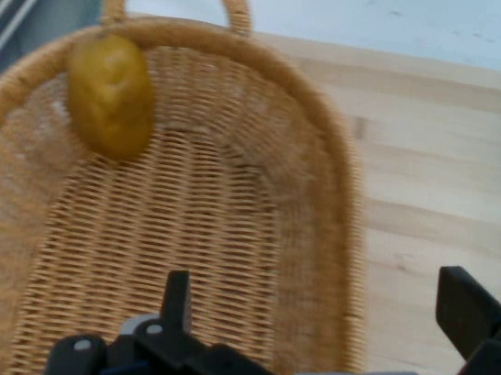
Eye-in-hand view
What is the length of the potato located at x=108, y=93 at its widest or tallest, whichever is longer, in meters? I'd put the potato located at x=108, y=93 at 0.087 meters.
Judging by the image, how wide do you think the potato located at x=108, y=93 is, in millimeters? 60 millimeters wide.
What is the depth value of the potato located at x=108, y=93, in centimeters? Its depth is about 36.5 centimeters.
